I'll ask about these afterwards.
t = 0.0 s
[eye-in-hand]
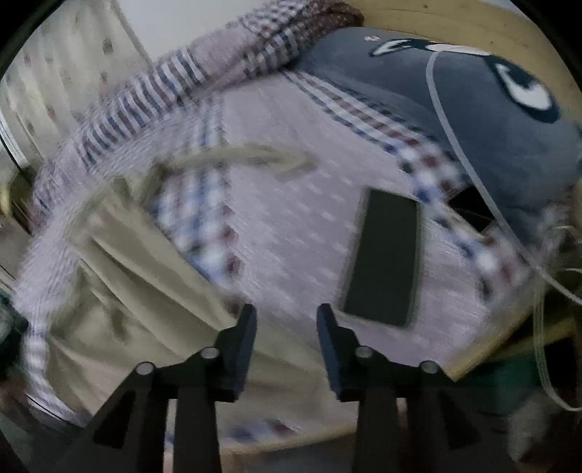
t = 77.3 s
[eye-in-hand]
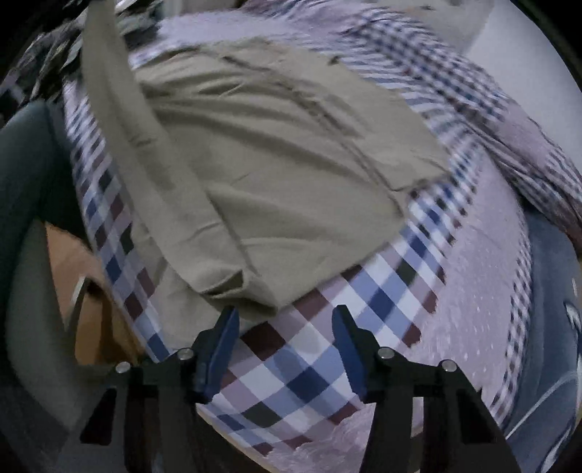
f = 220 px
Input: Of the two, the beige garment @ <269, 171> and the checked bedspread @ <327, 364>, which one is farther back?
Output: the beige garment
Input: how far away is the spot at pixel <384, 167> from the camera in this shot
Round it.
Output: approx. 27 cm
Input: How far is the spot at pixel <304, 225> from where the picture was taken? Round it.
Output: approx. 20 cm
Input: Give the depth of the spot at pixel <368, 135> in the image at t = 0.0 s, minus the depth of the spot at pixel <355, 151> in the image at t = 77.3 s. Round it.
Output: 7 cm
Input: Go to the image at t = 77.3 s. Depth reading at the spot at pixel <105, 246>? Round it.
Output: approx. 18 cm
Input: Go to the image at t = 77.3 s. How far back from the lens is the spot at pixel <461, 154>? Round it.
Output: approx. 41 cm
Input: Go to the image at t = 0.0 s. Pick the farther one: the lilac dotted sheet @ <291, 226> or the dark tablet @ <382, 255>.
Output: the lilac dotted sheet
